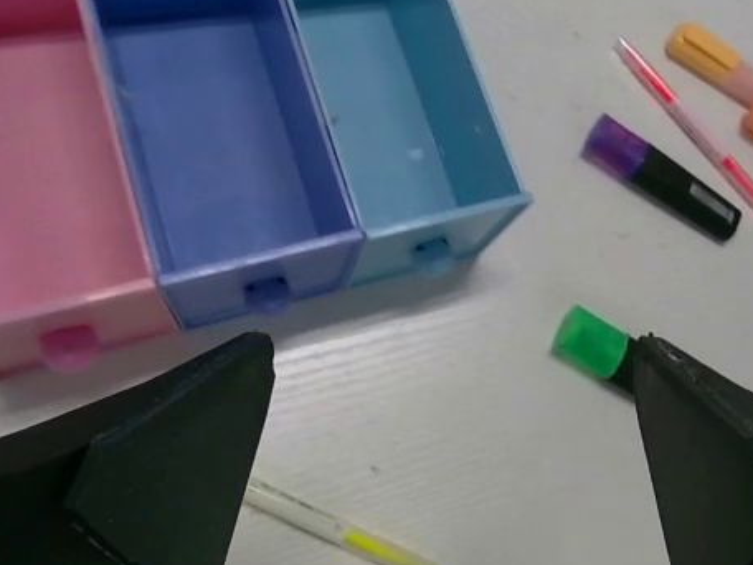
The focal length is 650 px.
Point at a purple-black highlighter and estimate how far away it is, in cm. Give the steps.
Pixel: (615, 147)
Opposite edges: (590, 132), (736, 227)
Size in pixels = sqrt((736 - 590)^2 + (227 - 132)^2) = 174 px
Physical size: about 10.5 cm
Distance = focal length * physical size / size in pixels = 650 * 10.5 / 174 = 39.2 cm
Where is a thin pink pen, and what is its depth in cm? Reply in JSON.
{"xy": [722, 159], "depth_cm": 40.6}
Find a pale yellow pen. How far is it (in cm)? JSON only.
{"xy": [266, 498], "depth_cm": 27.6}
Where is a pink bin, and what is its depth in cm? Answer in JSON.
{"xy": [53, 270], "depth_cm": 27.5}
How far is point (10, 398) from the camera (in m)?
0.259
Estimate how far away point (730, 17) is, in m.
0.454
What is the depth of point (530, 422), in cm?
32.2
